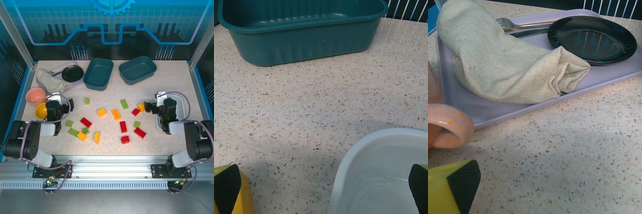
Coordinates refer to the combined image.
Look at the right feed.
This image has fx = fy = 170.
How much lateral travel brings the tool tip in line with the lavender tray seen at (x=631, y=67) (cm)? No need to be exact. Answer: In the left-right direction, the lavender tray seen at (x=631, y=67) is displaced from the claw by 11 cm right.
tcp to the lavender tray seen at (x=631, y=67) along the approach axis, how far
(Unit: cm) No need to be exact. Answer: The lavender tray seen at (x=631, y=67) lies ahead of the gripper tips, along the gripper axis, by 21 cm.
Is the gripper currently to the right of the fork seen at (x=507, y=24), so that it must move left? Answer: yep
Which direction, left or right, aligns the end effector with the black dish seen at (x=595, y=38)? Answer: To reach the black dish seen at (x=595, y=38), the hand has to go right.
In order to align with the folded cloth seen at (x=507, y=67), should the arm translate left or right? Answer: The folded cloth seen at (x=507, y=67) is positioned to the gripper's left.
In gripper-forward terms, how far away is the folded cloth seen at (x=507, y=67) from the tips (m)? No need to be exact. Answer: The approach depth from the fingertips to the folded cloth seen at (x=507, y=67) is about 0.16 m.
